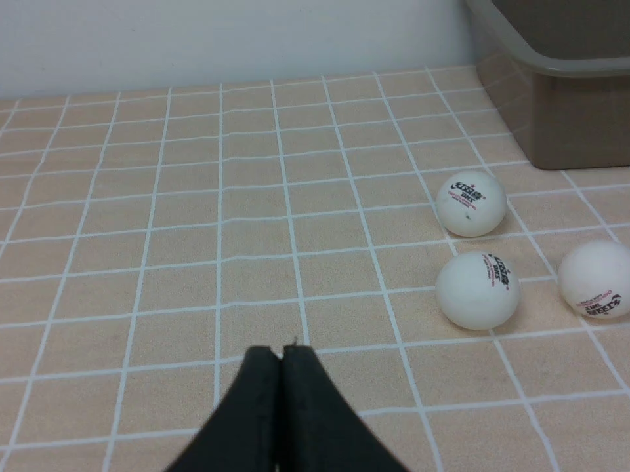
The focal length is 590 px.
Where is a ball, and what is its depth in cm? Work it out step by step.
Position in the image: (602, 274)
Opposite edges: (602, 240), (602, 318)
Apparent size = 318 - 240 = 78 px
True size ≈ 3.9 cm
Distance from the camera = focal length · true size / apparent size = 590 · 3.9 / 78 = 29.5 cm
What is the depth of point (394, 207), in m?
0.399
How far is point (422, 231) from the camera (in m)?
0.376
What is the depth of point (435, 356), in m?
0.301
